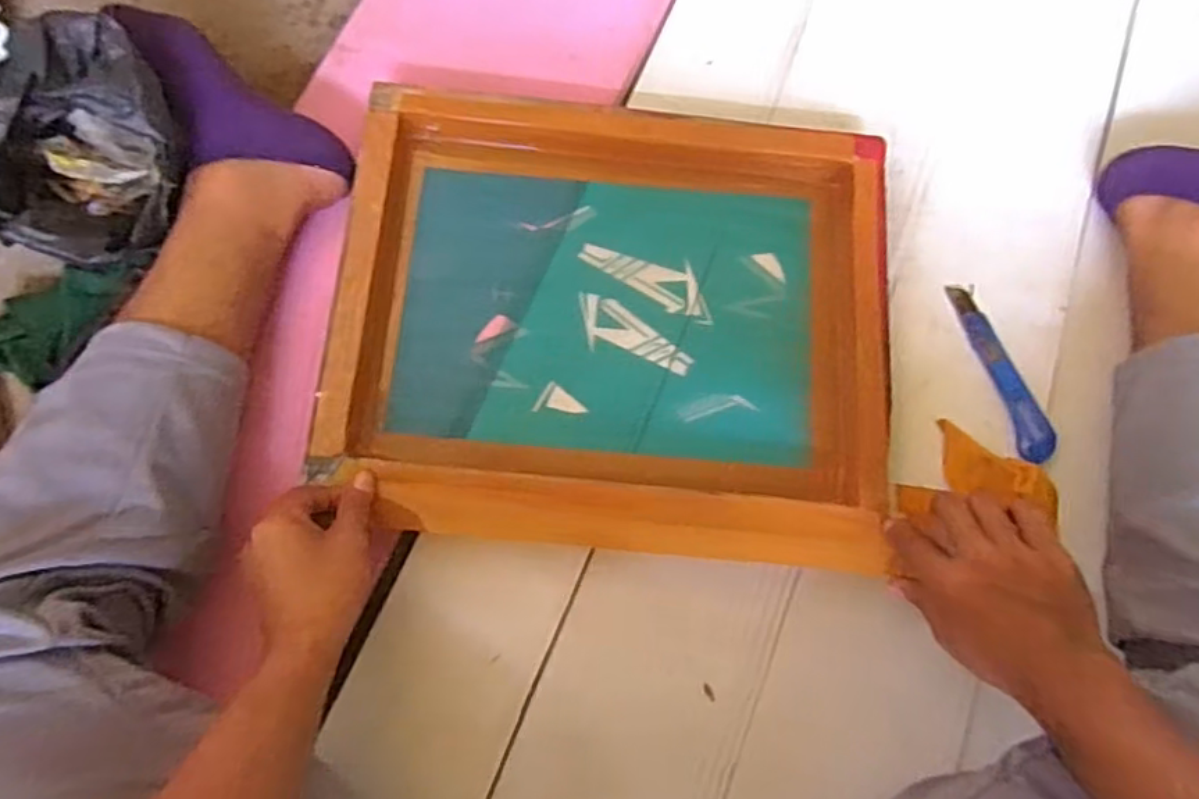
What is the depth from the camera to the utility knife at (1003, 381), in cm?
68.4
